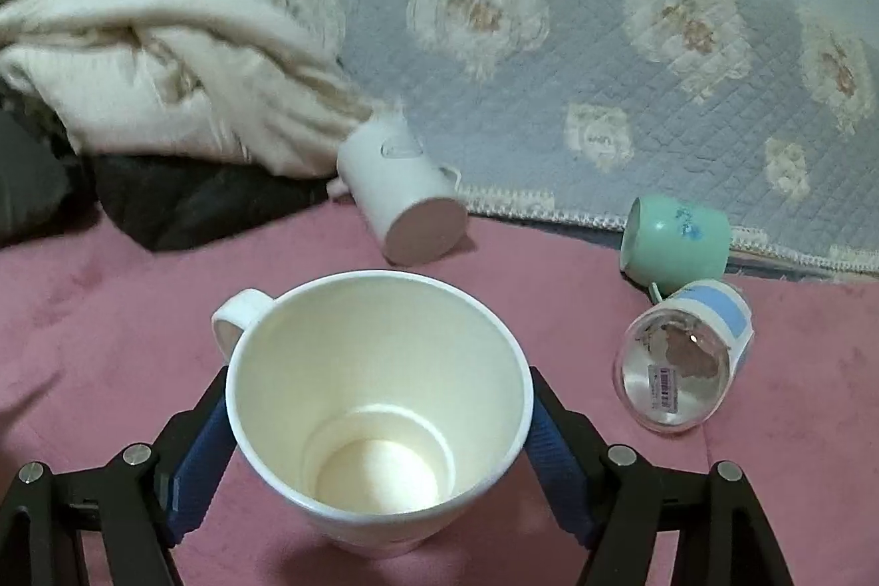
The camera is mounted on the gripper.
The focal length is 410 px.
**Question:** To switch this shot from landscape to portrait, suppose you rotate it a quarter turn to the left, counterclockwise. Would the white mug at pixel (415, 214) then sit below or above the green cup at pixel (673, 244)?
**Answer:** Below

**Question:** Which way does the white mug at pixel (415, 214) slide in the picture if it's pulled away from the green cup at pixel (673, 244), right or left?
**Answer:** Left

